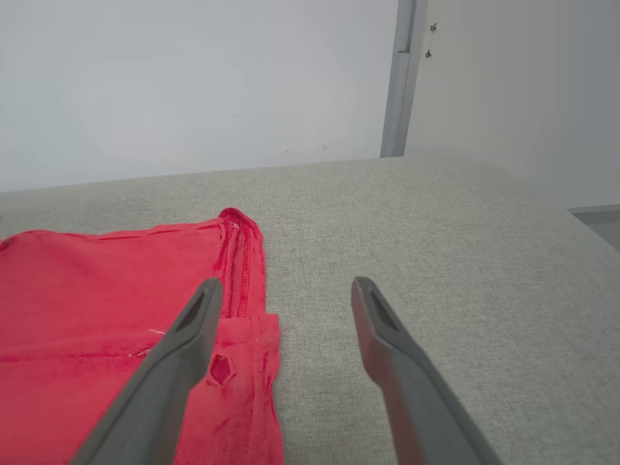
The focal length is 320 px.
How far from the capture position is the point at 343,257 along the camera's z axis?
0.828 feet

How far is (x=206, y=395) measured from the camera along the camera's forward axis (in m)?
0.16

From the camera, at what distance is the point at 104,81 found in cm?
44.8

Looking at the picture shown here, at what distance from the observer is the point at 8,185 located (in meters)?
0.51

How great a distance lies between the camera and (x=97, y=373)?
0.17 meters

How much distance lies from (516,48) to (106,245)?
0.69 meters

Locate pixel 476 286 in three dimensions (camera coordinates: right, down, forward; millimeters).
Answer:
(116, 38, 235)

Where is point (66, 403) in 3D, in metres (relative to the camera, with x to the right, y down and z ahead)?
(-0.129, 0.091, 0.153)

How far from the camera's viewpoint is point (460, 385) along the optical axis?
178mm

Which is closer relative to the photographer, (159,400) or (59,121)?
(159,400)

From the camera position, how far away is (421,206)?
0.32m

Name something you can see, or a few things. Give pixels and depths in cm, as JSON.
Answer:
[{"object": "red hem", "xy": [248, 348], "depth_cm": 18.1}, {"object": "pale wall", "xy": [124, 78], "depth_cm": 45.1}, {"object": "grey upright post", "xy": [397, 78], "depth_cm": 54.4}]

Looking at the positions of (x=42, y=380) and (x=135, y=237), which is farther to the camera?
(x=135, y=237)

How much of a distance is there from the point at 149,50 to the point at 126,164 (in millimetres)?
195

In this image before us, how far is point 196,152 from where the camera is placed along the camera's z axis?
0.54m

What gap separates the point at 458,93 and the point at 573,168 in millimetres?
359

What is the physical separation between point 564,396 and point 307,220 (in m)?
0.20

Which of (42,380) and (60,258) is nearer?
(42,380)
